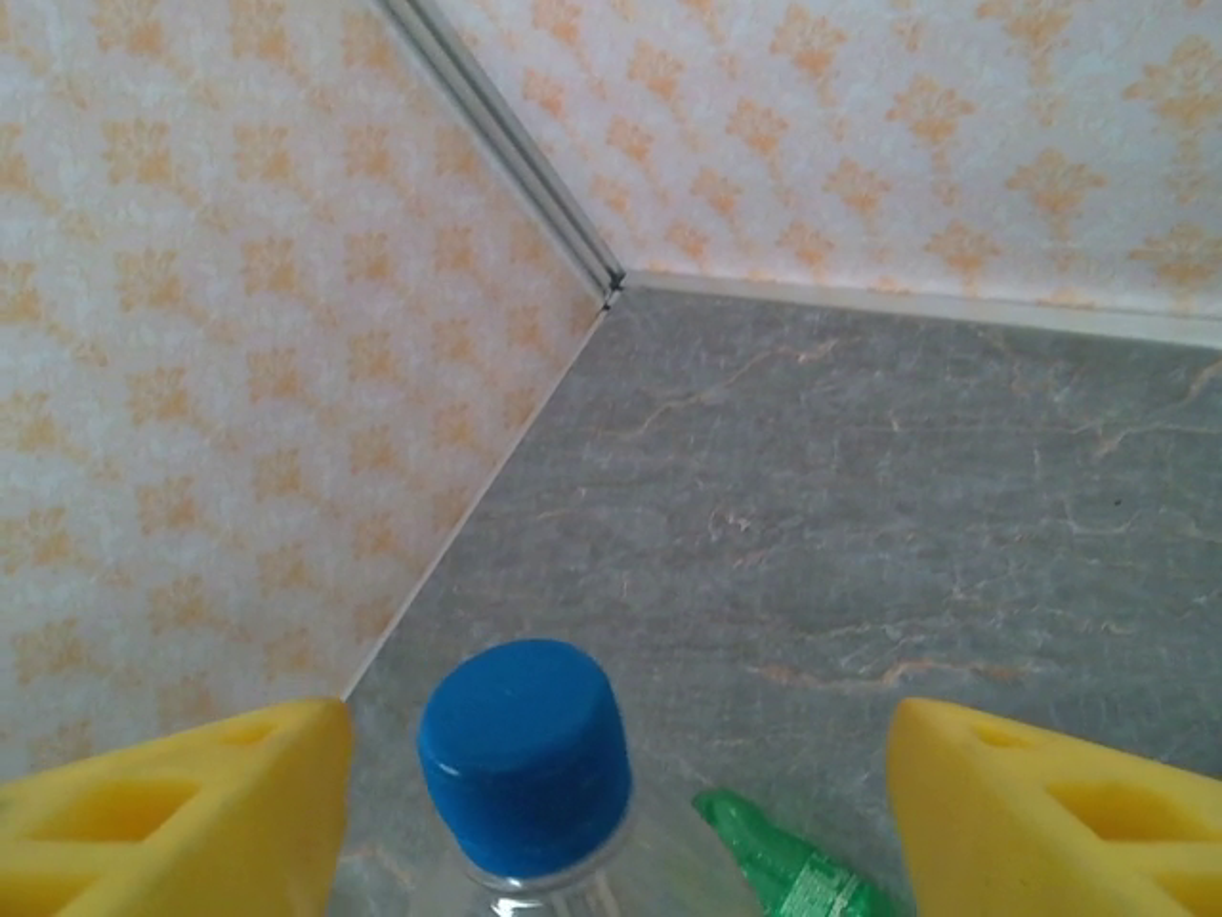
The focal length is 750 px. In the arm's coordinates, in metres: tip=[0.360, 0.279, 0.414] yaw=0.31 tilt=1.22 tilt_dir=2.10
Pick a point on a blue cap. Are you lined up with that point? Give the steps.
Blue cap: pixel (520, 742)
Going straight down, the gripper lands: below the image
Gap right in the image: about -0.021 m
Gap up in the image: about 0.005 m
Image right, in the arm's axes = (cos(yaw), sin(yaw)) = (cos(0.31), sin(0.31)) = (0.952, 0.305)
Image up, in the arm's axes = (-sin(yaw), cos(yaw)) = (-0.305, 0.952)
Move = gap right * image right + gap up * image up = -0.021 * (0.952, 0.305) + 0.005 * (-0.305, 0.952) = (-0.022, -0.002) m
Goal = tip + move = (0.360, 0.279) + (-0.022, -0.002) = (0.338, 0.277) m
Length of the move = sqrt((-0.022)^2 + (-0.002)^2) = 0.022 m
Lined up (within 0.02 m)? 0.022 >= 0.02, so no
